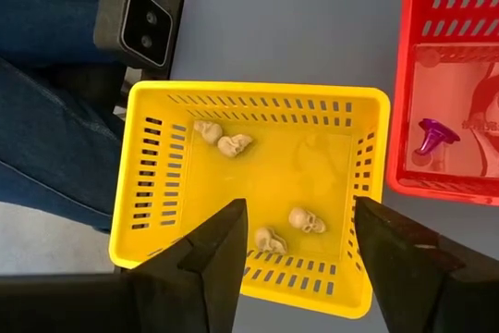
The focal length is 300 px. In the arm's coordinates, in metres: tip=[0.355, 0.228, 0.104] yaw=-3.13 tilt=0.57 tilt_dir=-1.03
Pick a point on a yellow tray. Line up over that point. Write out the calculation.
Yellow tray: pixel (308, 166)
Going straight down, the gripper lands at: (331, 212)
Offset right in the picture: about -0.016 m
Offset up in the picture: about 0.032 m
Picture right, in the arm's axes = (cos(yaw), sin(yaw)) = (cos(-3.13), sin(-3.13)) = (-1.000, -0.012)
Picture up, in the arm's axes = (-sin(yaw), cos(yaw)) = (0.012, -1.000)
Move = offset right * picture right + offset up * picture up = -0.016 * (-1.000, -0.012) + 0.032 * (0.012, -1.000) = (0.016, -0.032) m
Goal = tip + move = (0.355, 0.228) + (0.016, -0.032) = (0.371, 0.196) m
Distance to move = sqrt(0.016^2 + (-0.032)^2) = 0.036 m
Lined up to begin with (within 0.02 m)? 0.036 >= 0.02, so no
